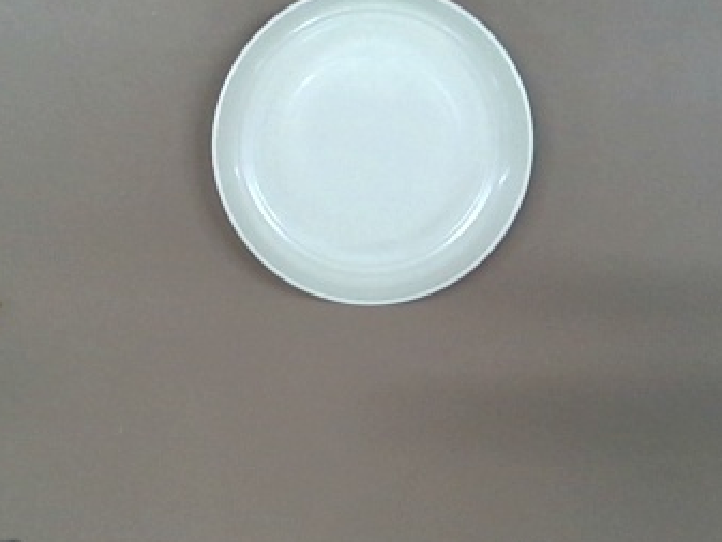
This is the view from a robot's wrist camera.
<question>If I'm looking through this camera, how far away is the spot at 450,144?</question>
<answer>532 mm.</answer>
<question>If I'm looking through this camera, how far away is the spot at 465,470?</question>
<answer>588 mm.</answer>
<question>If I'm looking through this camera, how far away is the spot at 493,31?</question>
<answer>523 mm.</answer>
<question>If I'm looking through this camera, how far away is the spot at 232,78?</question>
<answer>500 mm.</answer>
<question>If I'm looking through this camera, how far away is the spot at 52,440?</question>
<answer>572 mm.</answer>
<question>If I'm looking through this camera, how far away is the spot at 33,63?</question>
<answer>516 mm.</answer>
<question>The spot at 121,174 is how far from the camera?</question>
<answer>534 mm.</answer>
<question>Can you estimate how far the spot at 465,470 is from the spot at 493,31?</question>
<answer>298 mm.</answer>
